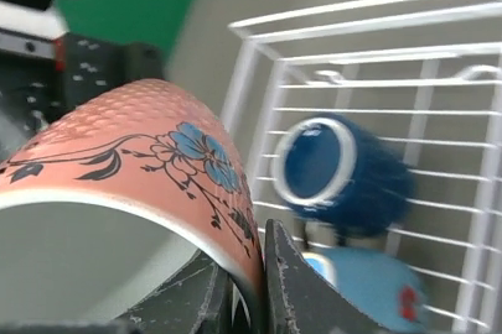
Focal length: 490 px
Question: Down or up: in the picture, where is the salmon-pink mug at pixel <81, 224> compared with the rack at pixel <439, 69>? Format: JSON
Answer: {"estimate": "down"}

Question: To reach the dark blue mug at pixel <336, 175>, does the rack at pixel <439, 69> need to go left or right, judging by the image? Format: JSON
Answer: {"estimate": "left"}

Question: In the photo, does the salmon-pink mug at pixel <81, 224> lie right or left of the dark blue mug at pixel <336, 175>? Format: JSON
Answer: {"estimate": "left"}

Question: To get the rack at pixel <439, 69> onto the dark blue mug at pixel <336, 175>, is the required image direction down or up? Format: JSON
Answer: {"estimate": "down"}

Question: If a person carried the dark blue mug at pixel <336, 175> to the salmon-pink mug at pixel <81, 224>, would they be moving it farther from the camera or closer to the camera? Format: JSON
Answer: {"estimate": "closer"}

